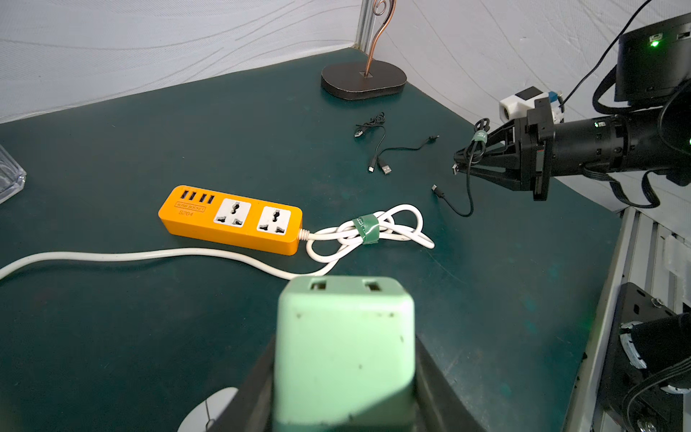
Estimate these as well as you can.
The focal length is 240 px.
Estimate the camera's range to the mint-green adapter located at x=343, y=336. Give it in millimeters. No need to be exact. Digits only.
71
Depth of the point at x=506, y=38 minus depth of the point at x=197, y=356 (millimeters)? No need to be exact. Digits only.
270
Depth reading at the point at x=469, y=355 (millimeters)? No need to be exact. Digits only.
265
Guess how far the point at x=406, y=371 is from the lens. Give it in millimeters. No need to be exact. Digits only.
72
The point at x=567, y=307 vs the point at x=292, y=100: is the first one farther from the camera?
No
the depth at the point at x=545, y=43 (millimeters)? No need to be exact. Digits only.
460
